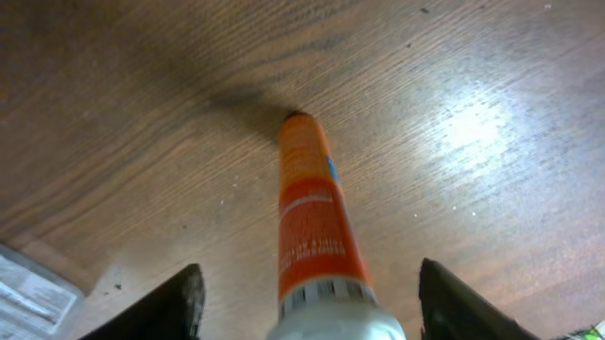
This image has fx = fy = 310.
**Question:** Which is at less depth: the spot at pixel 334,292 or the spot at pixel 219,151?
**Answer:** spot at pixel 334,292

**Question:** Which is at less depth: the spot at pixel 443,203 or the spot at pixel 181,74?
**Answer:** spot at pixel 181,74

**Question:** Which is at less depth: the spot at pixel 528,144 or the spot at pixel 550,43?
**Answer:** spot at pixel 550,43

